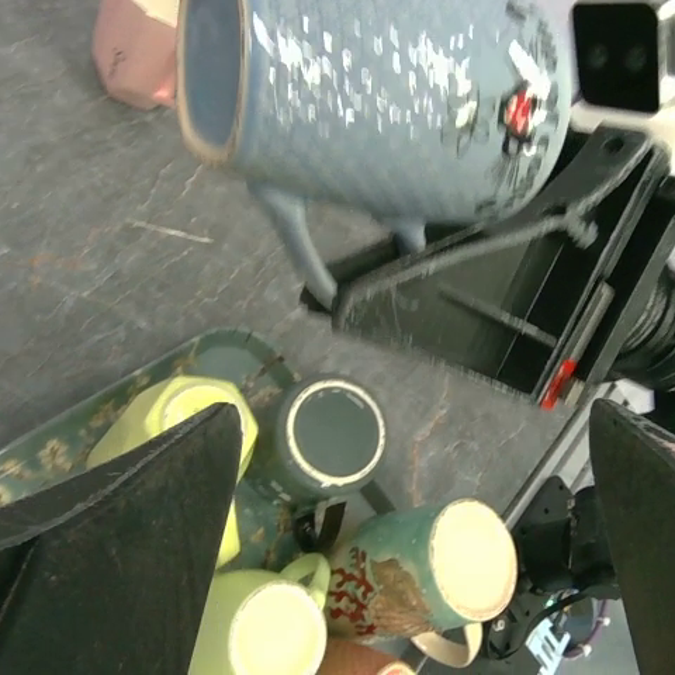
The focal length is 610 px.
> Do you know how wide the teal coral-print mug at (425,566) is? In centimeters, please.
12.7 centimeters or so.
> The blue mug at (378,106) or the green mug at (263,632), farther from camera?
The green mug is the farther one.
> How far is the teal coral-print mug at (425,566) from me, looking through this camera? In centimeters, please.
I'd estimate 36.4 centimeters.
